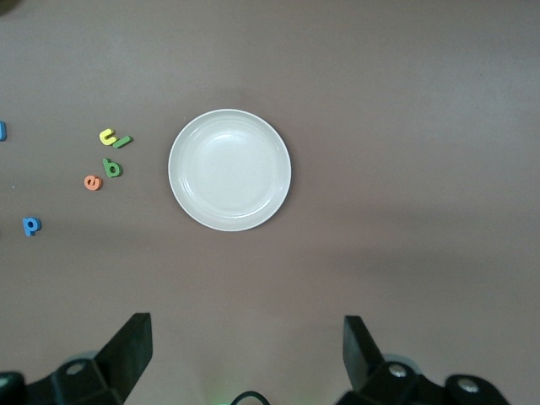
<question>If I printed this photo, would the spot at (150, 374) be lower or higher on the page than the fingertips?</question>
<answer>In the photo, the spot at (150, 374) appears lower than the fingertips.</answer>
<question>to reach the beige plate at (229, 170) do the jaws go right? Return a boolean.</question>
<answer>False</answer>
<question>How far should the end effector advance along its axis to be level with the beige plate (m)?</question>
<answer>That'd be 0.398m.</answer>
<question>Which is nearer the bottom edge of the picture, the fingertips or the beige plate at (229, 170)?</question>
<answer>The fingertips are nearer the bottom of the picture than the beige plate at (229, 170).</answer>
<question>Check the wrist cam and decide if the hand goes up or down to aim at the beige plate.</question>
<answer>Should be up.</answer>
